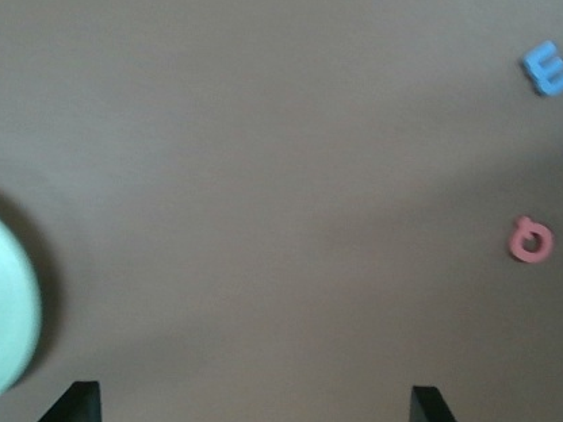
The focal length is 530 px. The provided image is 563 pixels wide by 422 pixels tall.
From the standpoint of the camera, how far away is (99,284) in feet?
1.452

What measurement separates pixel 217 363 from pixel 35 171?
0.220m

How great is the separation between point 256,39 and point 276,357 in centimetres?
26.3

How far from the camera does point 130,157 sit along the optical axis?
0.425m

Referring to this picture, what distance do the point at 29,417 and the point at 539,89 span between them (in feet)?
1.681

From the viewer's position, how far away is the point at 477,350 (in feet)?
1.466

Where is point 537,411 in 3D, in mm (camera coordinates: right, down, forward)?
(227, 178, 455)

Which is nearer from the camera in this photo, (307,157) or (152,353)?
(307,157)

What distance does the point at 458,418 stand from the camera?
1.500 ft

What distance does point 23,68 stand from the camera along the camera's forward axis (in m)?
0.415

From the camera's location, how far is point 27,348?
425 mm

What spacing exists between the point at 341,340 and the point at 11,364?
0.276 meters

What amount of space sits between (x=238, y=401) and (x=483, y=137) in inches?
11.96

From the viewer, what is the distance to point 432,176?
42.3cm

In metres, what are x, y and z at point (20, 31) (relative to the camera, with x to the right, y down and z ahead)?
(-0.203, -0.140, 0.411)

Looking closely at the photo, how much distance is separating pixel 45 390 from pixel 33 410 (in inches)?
0.91

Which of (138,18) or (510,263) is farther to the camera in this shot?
(510,263)

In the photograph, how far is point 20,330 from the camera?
0.435m

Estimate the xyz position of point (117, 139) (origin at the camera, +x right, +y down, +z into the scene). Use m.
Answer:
(-0.132, -0.057, 0.422)

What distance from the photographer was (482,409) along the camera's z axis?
17.93 inches

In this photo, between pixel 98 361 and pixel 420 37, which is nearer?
pixel 420 37
